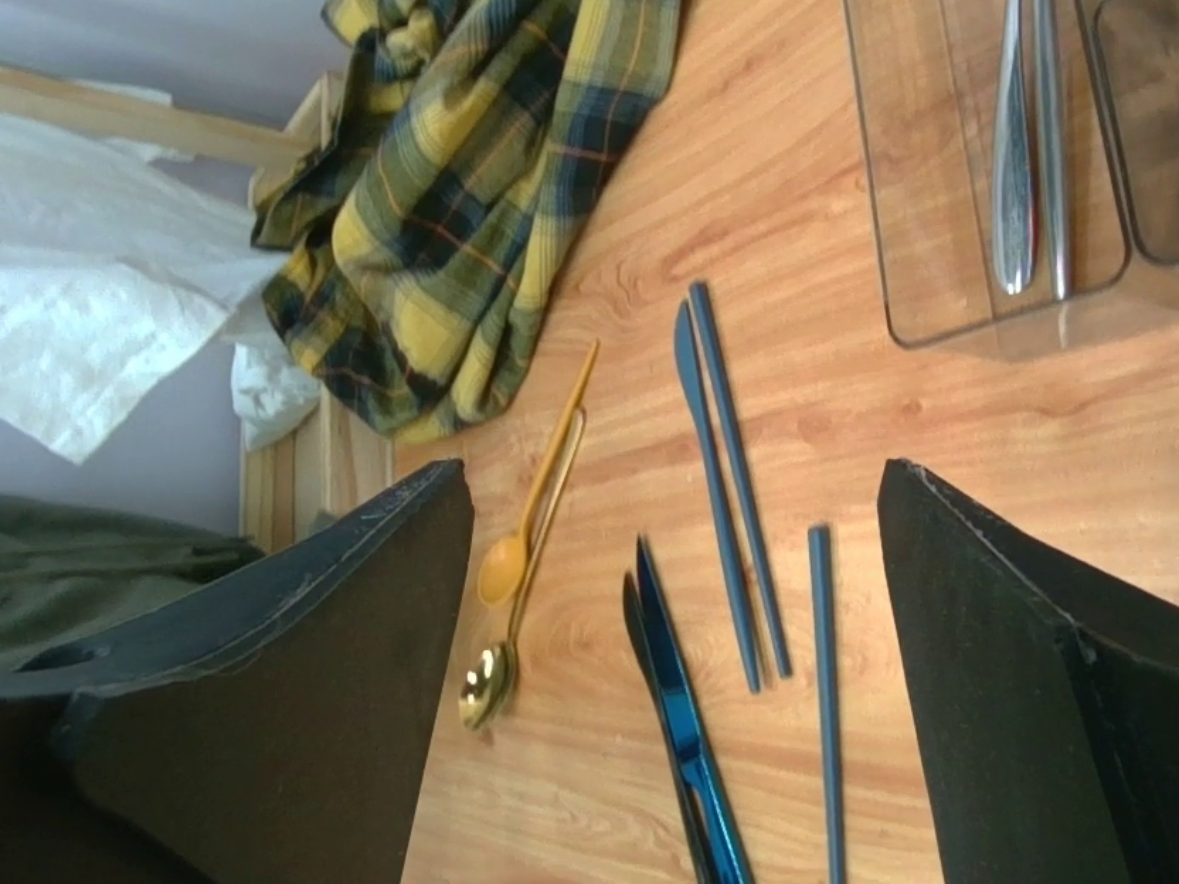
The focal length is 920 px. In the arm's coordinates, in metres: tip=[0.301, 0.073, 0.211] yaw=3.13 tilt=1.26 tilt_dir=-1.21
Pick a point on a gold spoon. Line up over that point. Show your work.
Gold spoon: at (488, 687)
Where the gripper would land: (1175, 511)
Gap right in the image ≈ -0.397 m
Gap up in the image ≈ -0.087 m
Image right, in the arm's axes = (cos(yaw), sin(yaw)) = (cos(3.13), sin(3.13)) = (-1.000, 0.012)
Image up, in the arm's axes = (-sin(yaw), cos(yaw)) = (-0.012, -1.000)
Move = gap right × image right + gap up × image up = -0.397 × (-1.000, 0.012) + (-0.087) × (-0.012, -1.000) = (0.398, 0.082) m
New position = tip + move = (0.301, 0.073) + (0.398, 0.082) = (0.699, 0.155) m
Length of the move = √(0.398² + 0.082²) = 0.406 m
Lined up to begin with (within 0.02 m)? 0.406 ≥ 0.02, so no
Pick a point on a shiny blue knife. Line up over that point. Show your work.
Shiny blue knife: at (714, 843)
Where the gripper would land: (1175, 511)
Gap right in the image ≈ -0.210 m
Gap up in the image ≈ -0.136 m
Image right, in the arm's axes = (cos(yaw), sin(yaw)) = (cos(3.13), sin(3.13)) = (-1.000, 0.012)
Image up, in the arm's axes = (-sin(yaw), cos(yaw)) = (-0.012, -1.000)
Move = gap right × image right + gap up × image up = -0.210 × (-1.000, 0.012) + (-0.136) × (-0.012, -1.000) = (0.212, 0.133) m
New position = tip + move = (0.301, 0.073) + (0.212, 0.133) = (0.513, 0.206) m
Length of the move = √(0.212² + 0.133²) = 0.250 m
Lined up to begin with (within 0.02 m)? 0.250 ≥ 0.02, so no
